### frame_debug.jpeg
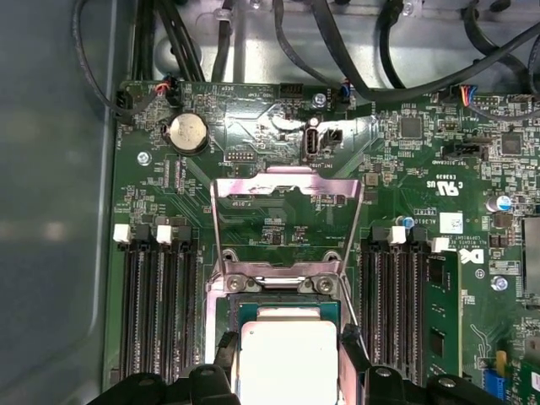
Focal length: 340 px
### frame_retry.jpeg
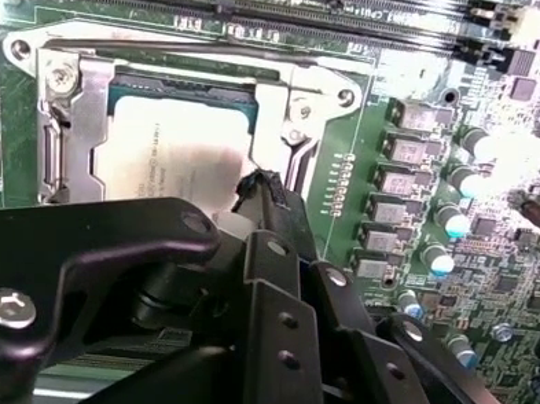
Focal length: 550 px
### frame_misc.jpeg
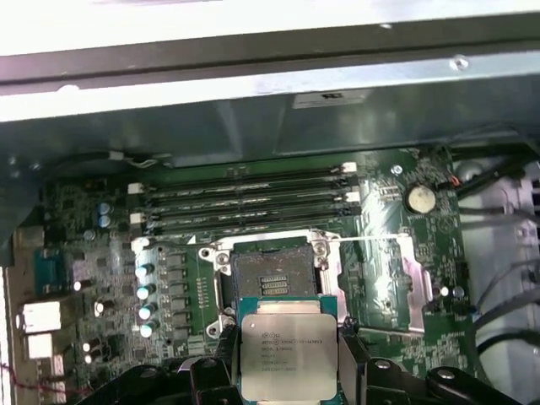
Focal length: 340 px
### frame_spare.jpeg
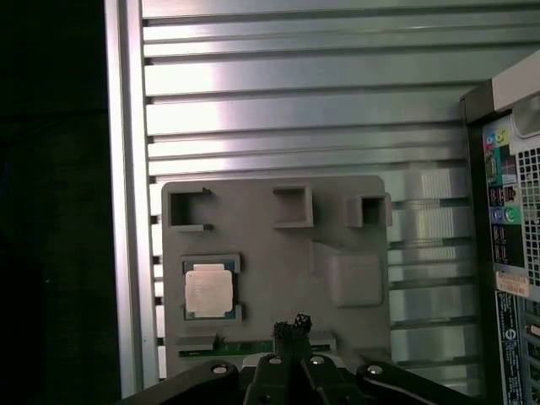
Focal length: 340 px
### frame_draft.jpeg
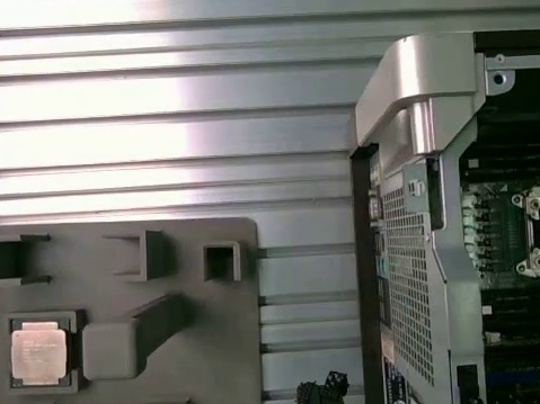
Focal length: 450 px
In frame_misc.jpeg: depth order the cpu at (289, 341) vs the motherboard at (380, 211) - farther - the motherboard
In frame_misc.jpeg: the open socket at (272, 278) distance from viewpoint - 24 cm
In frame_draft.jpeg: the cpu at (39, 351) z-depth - 35 cm
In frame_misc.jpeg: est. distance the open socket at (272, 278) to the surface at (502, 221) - 19 cm
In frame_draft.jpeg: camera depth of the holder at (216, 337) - 36 cm
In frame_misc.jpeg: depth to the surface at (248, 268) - 24 cm
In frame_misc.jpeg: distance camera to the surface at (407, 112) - 16 cm
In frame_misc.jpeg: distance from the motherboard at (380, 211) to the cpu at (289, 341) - 14 cm
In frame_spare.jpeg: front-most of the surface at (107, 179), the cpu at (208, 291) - the cpu at (208, 291)
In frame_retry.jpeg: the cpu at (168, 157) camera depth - 16 cm
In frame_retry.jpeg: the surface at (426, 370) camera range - 11 cm
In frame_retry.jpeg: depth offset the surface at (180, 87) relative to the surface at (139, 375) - 8 cm
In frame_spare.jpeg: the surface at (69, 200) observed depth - 116 cm
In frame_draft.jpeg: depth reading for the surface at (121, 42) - 39 cm
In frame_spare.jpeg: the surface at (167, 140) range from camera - 33 cm
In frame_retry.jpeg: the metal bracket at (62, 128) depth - 16 cm
